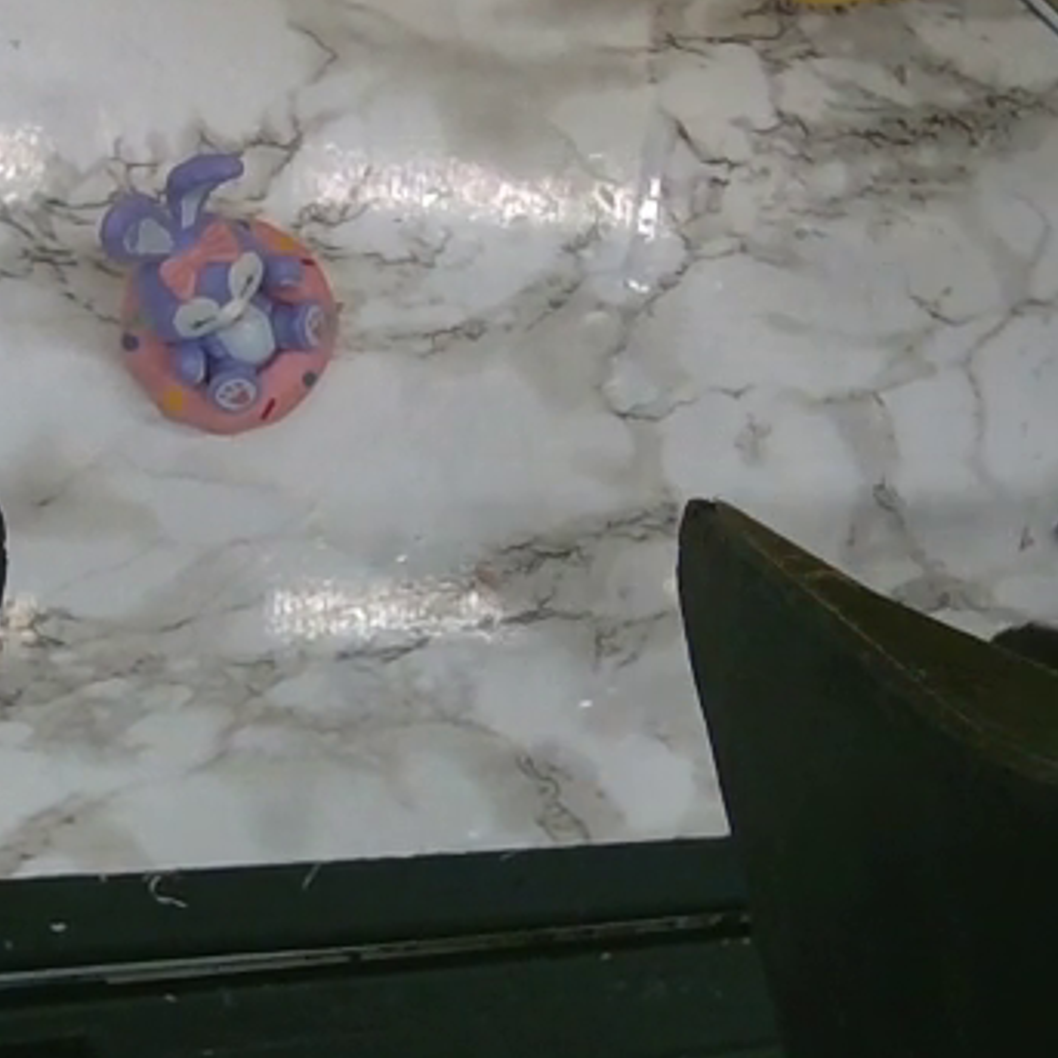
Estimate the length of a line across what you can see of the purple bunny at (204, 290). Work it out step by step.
True size ≈ 3.8 cm
Edges: (147, 323), (270, 253)
Apparent size = sqrt((270 - 147)^2 + (323 - 253)^2) = 142 px
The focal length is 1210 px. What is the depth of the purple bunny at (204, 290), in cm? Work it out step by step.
Depth = focal length * true size / apparent size = 1210 * 3.8 / 142 = 32.4 cm
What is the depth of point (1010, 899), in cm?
7.1
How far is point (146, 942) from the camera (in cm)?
36.9
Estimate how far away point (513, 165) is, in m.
0.386
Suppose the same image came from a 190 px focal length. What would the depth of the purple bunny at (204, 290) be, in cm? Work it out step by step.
Depth = focal length * true size / apparent size = 190 * 3.8 / 142 = 5.1 cm
